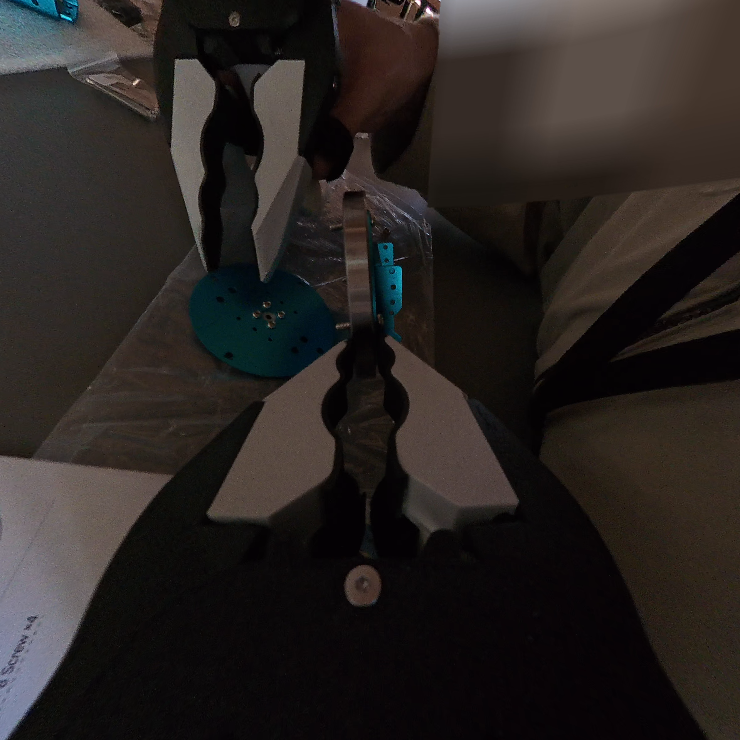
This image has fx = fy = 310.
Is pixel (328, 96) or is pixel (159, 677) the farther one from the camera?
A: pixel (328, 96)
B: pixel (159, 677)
A
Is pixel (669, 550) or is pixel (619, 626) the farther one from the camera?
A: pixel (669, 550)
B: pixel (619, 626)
A
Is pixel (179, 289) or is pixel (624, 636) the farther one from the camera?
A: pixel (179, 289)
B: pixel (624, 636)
A
